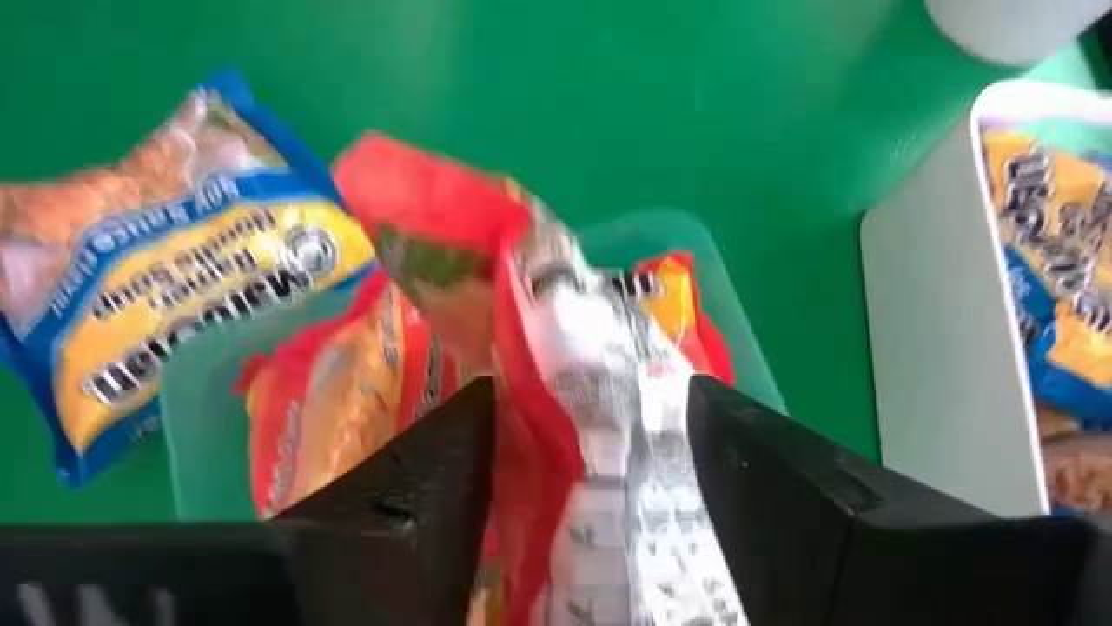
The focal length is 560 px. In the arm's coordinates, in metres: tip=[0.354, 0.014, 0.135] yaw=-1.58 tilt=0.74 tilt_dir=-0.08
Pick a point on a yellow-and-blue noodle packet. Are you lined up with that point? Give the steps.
Yellow-and-blue noodle packet: at (1052, 188)
Spot straight below the gripper: (606, 404)
Offset right in the image ≈ 0.189 m
Offset up in the image ≈ 0.102 m
Image right, in the arm's axes = (cos(yaw), sin(yaw)) = (cos(-1.58), sin(-1.58)) = (-0.009, -1.000)
Image up, in the arm's axes = (-sin(yaw), cos(yaw)) = (1.000, -0.009)
Move = offset right × image right + offset up × image up = 0.189 × (-0.009, -1.000) + 0.102 × (1.000, -0.009) = (0.100, -0.190) m
New position = tip + move = (0.354, 0.014) + (0.100, -0.190) = (0.454, -0.176) m
Length of the move = √(0.100² + (-0.190)²) = 0.215 m
Lined up (within 0.02 m)? 0.215 ≥ 0.02, so no
